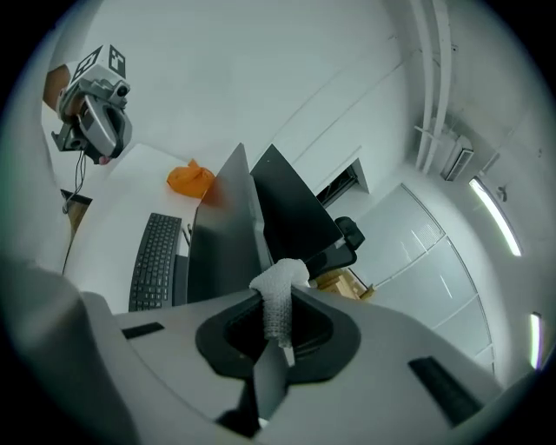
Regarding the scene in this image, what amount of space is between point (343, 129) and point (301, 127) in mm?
464

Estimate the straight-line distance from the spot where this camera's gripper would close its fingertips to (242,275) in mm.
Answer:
48

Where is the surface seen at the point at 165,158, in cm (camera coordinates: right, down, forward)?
(-74.0, -40.7, 63.4)

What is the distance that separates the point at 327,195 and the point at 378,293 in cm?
199.3

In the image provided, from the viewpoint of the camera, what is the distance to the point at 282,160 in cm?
59.5

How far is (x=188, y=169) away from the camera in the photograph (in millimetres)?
567

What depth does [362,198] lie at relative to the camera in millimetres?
2307

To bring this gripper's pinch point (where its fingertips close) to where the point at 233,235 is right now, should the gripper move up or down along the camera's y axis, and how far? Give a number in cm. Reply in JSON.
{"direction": "up", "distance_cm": 3.4}

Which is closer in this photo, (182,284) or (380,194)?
(182,284)

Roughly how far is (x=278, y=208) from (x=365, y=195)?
243.4cm

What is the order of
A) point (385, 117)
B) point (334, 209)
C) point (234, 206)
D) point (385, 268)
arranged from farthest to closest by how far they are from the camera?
point (334, 209) > point (385, 268) > point (385, 117) > point (234, 206)

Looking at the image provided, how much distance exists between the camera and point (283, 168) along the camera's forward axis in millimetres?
580

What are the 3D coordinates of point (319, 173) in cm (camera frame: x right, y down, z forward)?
(42.9, -54.4, 138.9)

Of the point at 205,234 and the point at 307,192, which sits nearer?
the point at 205,234

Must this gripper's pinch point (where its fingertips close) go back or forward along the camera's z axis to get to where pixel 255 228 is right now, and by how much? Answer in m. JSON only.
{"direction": "forward", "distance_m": 0.045}

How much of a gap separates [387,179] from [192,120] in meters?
2.955

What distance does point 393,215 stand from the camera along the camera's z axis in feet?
6.279

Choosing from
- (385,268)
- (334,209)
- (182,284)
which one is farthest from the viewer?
(334,209)

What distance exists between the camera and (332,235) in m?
0.396

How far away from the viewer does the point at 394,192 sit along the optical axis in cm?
194.2

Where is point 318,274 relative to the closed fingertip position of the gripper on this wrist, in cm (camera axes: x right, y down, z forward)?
(37.1, 45.4, 109.7)

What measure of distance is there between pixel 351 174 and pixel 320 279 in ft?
6.378

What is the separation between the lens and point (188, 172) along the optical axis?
562 mm

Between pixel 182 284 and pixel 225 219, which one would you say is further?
pixel 182 284

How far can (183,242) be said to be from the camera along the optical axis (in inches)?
18.77

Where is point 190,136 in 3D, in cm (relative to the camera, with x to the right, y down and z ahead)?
(-59.6, -56.3, 67.9)

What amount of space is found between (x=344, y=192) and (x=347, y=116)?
1807 mm
